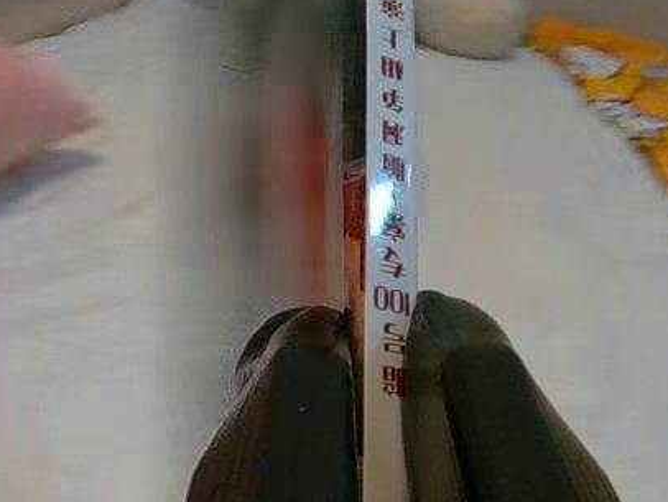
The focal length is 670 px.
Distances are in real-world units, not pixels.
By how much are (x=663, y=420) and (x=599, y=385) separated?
1.47 inches

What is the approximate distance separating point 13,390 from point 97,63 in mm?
581

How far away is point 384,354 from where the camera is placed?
88mm

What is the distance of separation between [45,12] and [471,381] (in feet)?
3.305

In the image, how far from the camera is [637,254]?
55.2 centimetres

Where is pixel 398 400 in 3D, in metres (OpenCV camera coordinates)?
(0.008, 0.020, 0.087)

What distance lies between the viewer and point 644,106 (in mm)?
928

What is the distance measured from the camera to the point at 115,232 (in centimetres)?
45.8

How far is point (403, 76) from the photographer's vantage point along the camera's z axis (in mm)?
102

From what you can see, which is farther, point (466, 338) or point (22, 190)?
point (22, 190)

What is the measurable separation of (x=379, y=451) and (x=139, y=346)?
0.296 m

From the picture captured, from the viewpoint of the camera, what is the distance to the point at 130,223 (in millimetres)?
472

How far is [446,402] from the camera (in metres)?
0.072

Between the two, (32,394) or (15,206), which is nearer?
(32,394)

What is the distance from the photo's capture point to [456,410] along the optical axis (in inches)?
2.75

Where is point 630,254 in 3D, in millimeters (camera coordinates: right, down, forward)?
(242, 3, 550)

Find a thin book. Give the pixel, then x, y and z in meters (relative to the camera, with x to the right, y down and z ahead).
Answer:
(377,122), at (0.006, -0.019, 0.098)

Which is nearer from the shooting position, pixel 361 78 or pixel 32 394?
pixel 361 78
